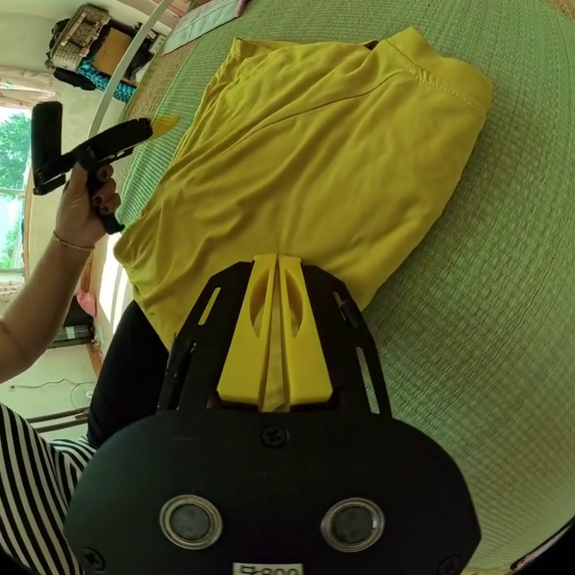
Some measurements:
Is it the case that the surface at column 79, row 296 is closer to the camera than the surface at column 179, row 77? (yes/no)
no
Which one is more in the foreground, the surface at column 148, row 111 or the surface at column 144, row 282?
The surface at column 144, row 282 is the nearer one.
Estimate how far the surface at column 79, row 296 lies from the surface at column 148, row 111 in the physical scene. (in cm)
Estimated: 379.2 centimeters.
